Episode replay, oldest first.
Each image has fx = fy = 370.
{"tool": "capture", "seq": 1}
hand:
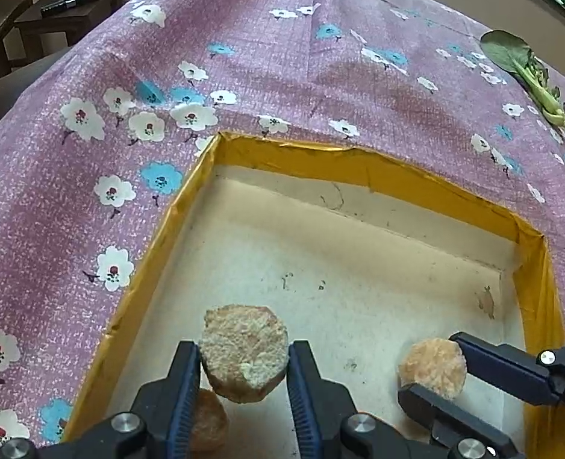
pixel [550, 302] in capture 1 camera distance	5.9 inches
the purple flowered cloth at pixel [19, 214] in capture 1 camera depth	4.9 inches
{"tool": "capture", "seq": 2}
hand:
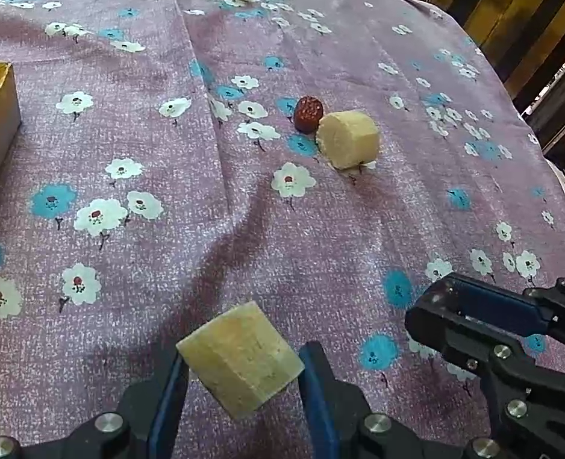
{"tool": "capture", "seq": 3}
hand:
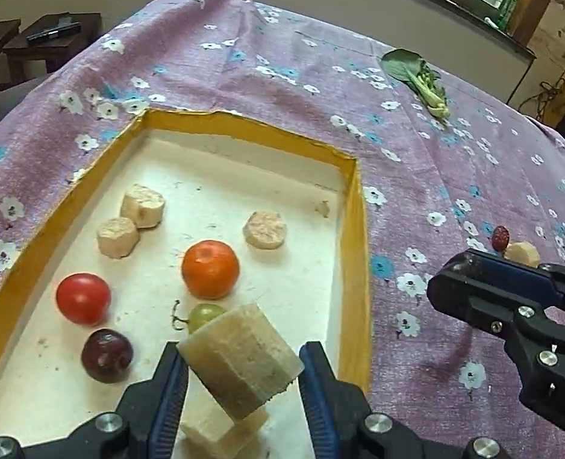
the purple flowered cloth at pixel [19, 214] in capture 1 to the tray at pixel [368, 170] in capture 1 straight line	6.2 inches
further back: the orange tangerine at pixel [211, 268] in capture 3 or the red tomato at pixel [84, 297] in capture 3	the orange tangerine
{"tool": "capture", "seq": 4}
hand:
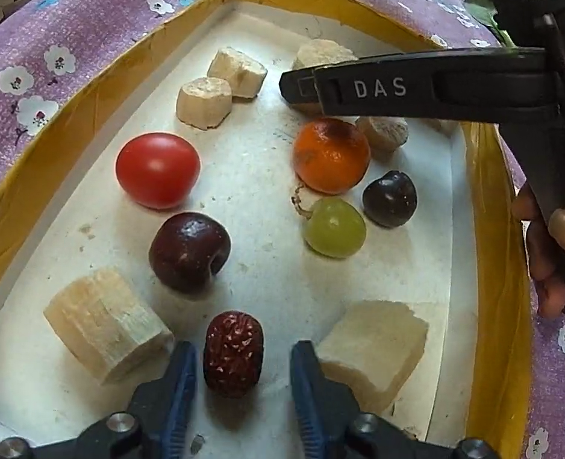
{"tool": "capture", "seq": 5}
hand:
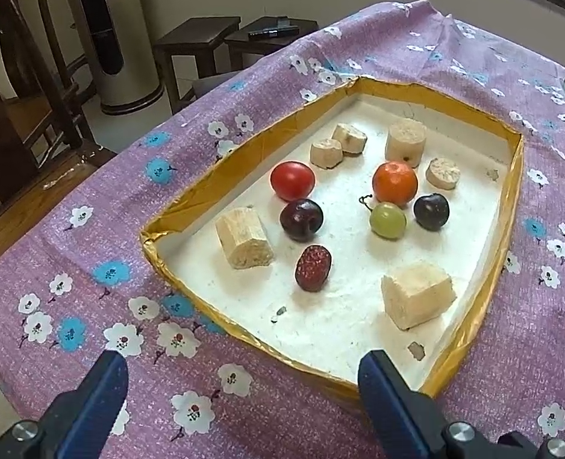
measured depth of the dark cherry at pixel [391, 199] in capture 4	6.5 inches
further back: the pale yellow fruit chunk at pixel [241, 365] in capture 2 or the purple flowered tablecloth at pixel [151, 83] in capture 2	the purple flowered tablecloth
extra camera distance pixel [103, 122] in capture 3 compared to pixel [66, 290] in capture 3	5.0 inches
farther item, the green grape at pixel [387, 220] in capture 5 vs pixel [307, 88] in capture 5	pixel [307, 88] in capture 5
